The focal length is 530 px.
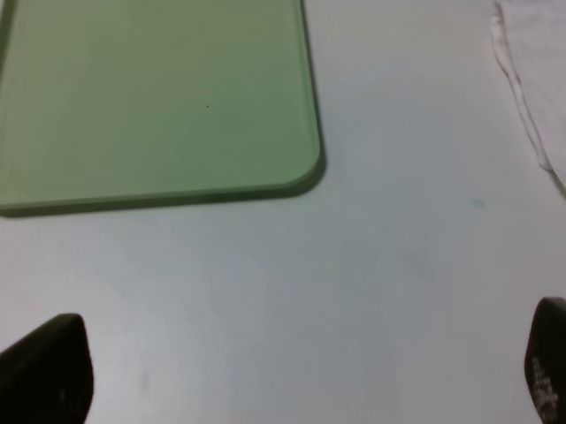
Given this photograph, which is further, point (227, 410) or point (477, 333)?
point (227, 410)

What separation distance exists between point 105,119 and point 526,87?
1.089 feet

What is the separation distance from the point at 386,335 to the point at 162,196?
183mm

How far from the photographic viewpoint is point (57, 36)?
1.505 ft

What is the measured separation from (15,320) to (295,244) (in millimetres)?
190

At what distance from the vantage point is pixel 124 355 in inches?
4.15

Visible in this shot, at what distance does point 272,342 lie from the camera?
0.348 m

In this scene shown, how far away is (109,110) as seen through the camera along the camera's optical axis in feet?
1.393

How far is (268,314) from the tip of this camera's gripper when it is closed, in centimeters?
23.6

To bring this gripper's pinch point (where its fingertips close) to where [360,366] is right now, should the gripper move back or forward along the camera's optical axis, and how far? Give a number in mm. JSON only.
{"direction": "forward", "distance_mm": 218}

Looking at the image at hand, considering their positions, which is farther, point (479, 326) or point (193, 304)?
point (193, 304)

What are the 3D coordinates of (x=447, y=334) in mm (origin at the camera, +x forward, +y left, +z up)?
(352, -104, -77)

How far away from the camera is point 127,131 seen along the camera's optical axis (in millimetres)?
416

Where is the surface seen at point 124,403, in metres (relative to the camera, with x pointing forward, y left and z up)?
(0.106, 0.032, -0.037)

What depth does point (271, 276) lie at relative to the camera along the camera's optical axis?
0.368m

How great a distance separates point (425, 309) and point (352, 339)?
2.13 inches

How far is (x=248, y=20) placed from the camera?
0.472 metres

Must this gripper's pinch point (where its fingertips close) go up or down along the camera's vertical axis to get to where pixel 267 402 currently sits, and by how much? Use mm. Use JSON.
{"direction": "down", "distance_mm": 85}

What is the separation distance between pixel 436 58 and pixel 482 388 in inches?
15.53

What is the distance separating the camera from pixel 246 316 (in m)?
0.355

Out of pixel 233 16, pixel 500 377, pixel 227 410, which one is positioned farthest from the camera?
pixel 233 16

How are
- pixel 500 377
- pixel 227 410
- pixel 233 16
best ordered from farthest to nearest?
pixel 233 16, pixel 227 410, pixel 500 377

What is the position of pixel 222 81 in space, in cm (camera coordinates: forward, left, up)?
(44.0, 5.4, 11.0)

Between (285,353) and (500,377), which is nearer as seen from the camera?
(500,377)

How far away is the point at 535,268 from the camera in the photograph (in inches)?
14.72

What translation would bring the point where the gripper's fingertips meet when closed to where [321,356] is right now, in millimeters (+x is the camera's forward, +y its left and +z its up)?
(220, -18, -60)

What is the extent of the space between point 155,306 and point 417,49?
306 mm
